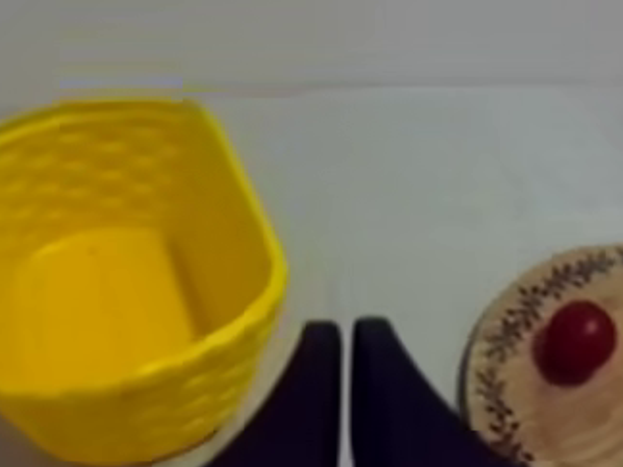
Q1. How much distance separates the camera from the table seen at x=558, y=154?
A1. It's 26.9 inches away.

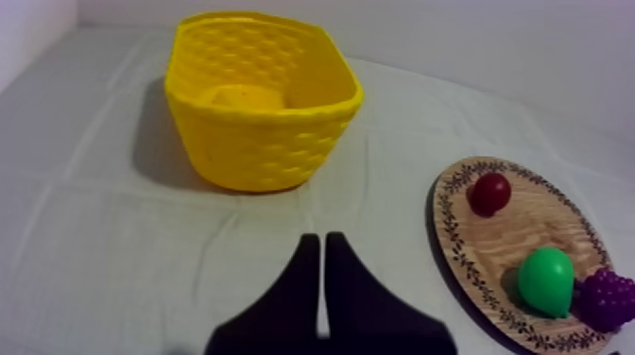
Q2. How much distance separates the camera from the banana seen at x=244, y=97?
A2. It's 19.3 inches away.

